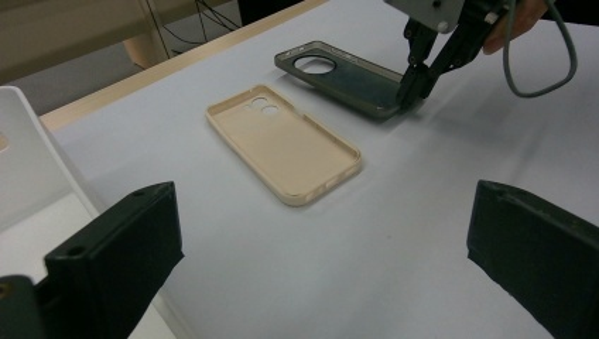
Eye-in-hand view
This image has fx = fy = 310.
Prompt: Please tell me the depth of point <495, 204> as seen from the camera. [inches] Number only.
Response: 3.2

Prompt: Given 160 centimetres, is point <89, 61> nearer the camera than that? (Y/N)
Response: N

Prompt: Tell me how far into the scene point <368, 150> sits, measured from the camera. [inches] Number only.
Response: 11.1

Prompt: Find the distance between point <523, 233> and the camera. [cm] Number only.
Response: 7.3

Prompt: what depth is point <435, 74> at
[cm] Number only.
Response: 27.3

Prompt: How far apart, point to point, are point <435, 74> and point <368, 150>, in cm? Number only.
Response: 9.0

